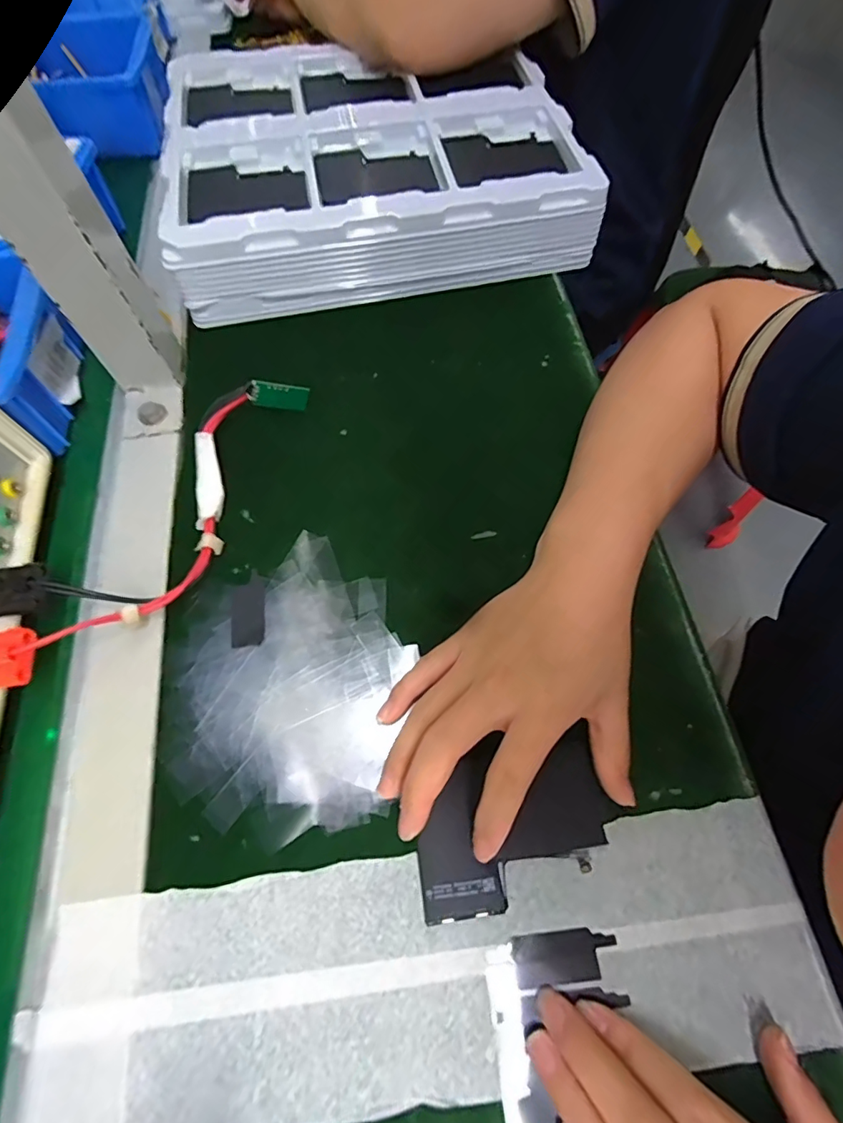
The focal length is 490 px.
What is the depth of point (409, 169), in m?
0.383
